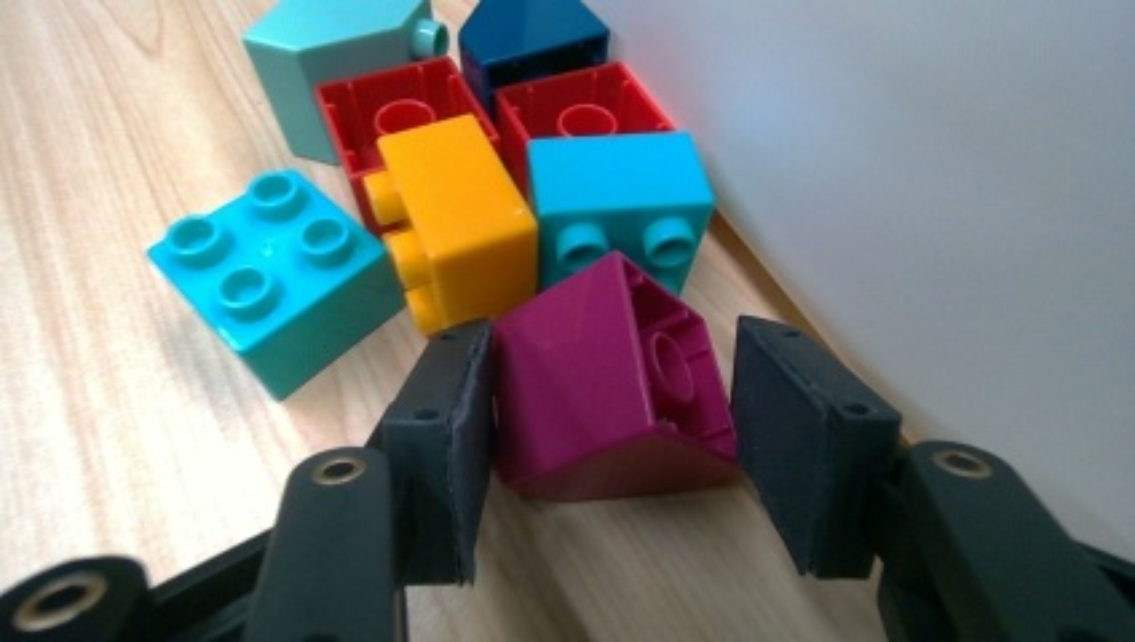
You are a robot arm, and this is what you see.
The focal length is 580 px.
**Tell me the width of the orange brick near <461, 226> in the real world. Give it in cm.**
2.4

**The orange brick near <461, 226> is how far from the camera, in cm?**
9.6

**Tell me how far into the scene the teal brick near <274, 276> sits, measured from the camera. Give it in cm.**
10.1

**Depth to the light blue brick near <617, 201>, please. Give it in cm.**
10.1

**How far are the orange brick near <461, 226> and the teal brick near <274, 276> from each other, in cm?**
3.5

